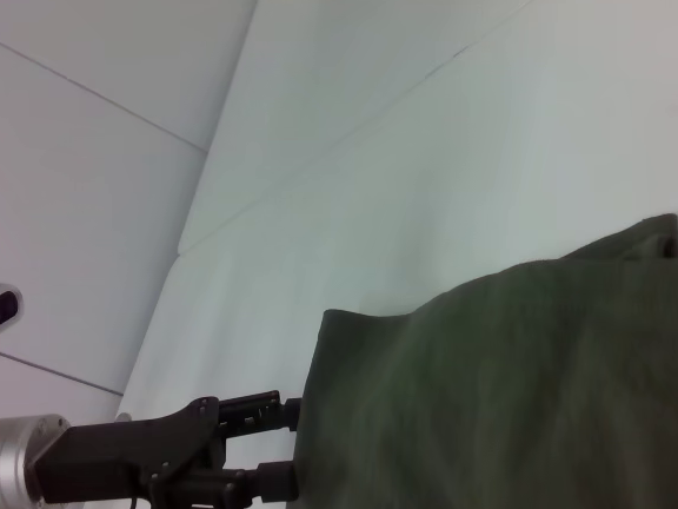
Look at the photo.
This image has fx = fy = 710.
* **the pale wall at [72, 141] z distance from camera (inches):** 39.1
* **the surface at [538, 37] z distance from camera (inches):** 17.8
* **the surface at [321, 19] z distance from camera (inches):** 34.2
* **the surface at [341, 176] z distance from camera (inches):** 24.7
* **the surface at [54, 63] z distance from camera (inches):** 39.4
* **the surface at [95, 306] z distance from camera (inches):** 38.0
